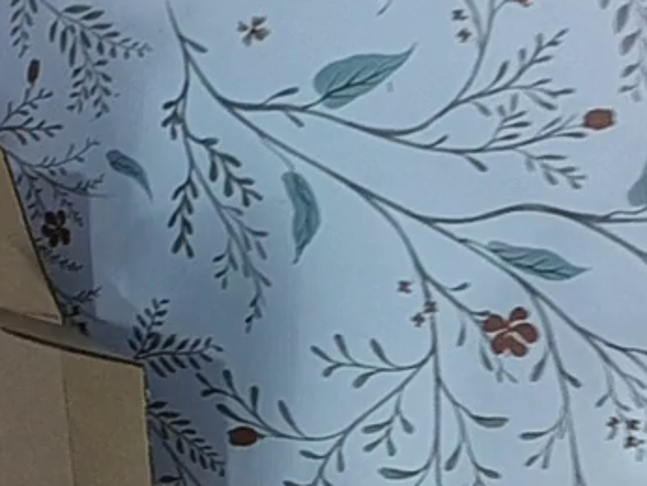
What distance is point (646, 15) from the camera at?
around 16.8 centimetres
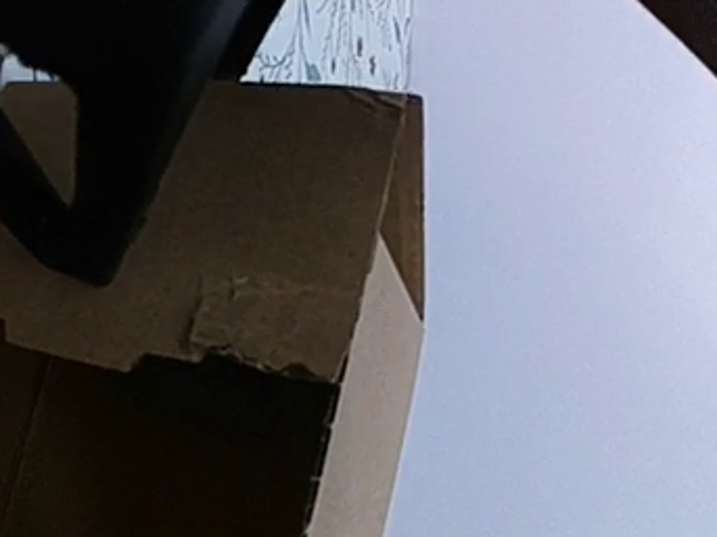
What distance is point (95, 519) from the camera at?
around 16.7 centimetres
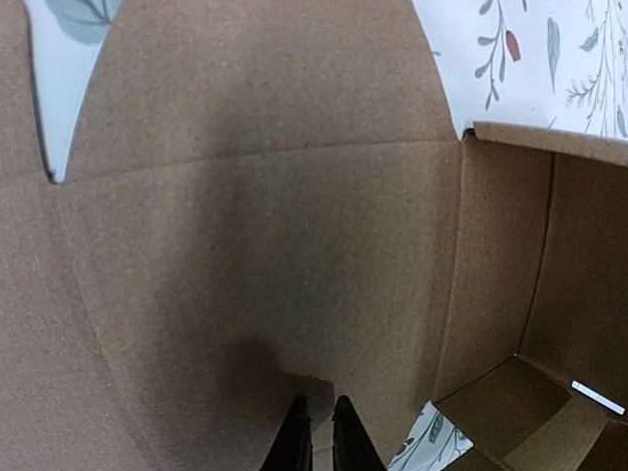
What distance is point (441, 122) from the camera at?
around 8.6 centimetres
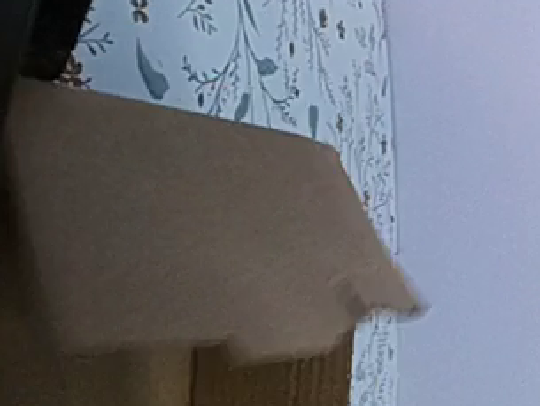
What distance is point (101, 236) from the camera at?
around 10.5 centimetres
